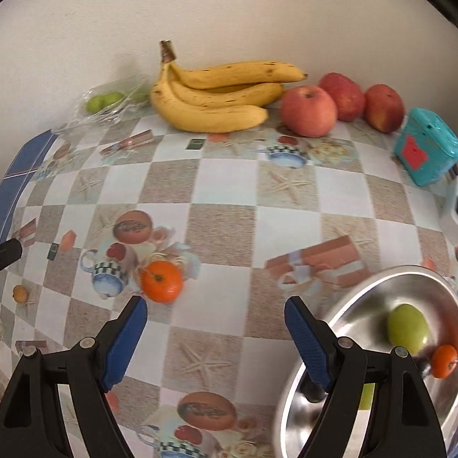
For a 0.79 inches opening, is the orange at (161, 277) narrow enough? Reply YES or NO. -> NO.
the depth at the steel bowl at (359, 317) in inches? -> I'd say 5.9 inches.
